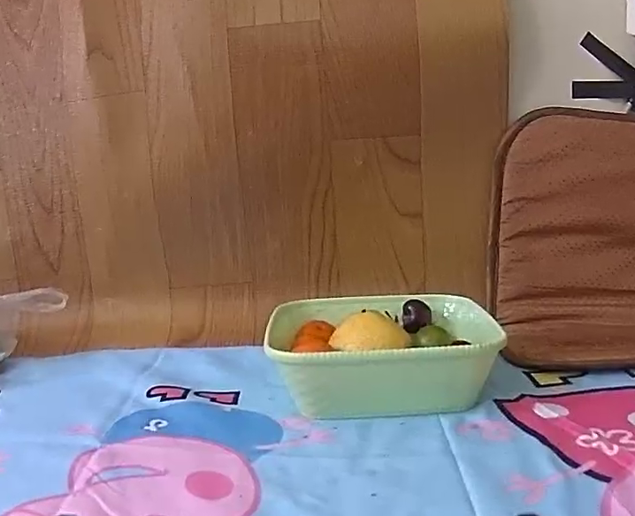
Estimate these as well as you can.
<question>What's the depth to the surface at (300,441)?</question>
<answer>Around 41.6cm.</answer>
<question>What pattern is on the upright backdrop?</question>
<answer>Wood grain planks</answer>
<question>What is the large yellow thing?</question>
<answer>A yellow fruit, like a lemon</answer>
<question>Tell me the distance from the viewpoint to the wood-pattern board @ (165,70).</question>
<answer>Around 61.6cm.</answer>
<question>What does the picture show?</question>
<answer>A pale green container of fruit sits on a light blue cartoon-print cloth, with a wood-look backdrop and a brown cushion-like object behind.</answer>
